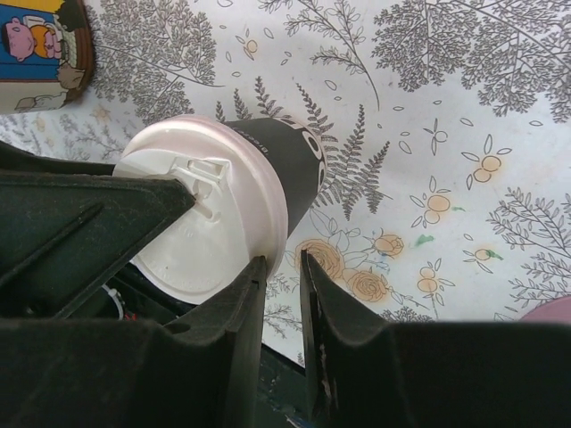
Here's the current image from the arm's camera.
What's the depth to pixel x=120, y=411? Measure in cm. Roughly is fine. 3cm
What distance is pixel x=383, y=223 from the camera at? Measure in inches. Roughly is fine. 9in
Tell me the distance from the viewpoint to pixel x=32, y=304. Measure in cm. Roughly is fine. 13cm
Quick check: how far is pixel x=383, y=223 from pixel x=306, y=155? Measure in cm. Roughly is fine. 8cm
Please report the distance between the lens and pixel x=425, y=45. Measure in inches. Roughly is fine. 7in
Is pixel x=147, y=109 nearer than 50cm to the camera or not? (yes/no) Yes
